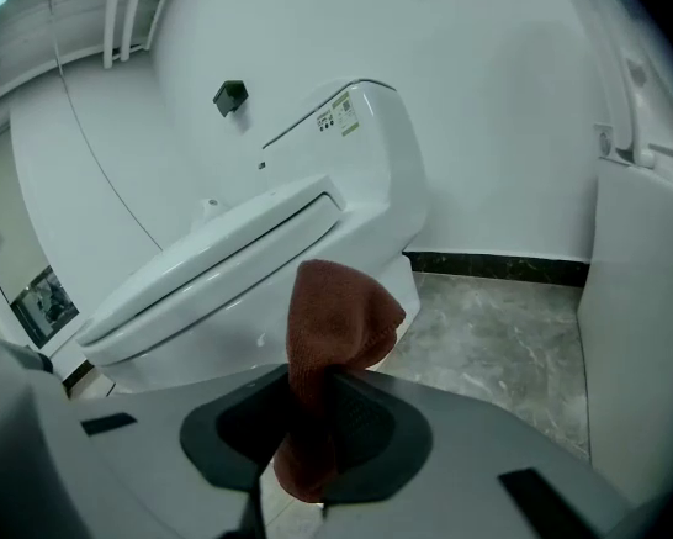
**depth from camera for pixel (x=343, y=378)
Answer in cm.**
Around 8.1 centimetres.

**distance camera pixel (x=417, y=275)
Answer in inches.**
Around 29.3 inches.

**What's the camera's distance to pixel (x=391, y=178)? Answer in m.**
Around 0.288 metres.

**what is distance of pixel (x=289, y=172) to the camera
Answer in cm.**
Around 44.8 centimetres.

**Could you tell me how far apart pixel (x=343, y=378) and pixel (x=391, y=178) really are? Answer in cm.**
Around 30.2 centimetres.

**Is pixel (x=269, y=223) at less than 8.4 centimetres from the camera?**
Nope.

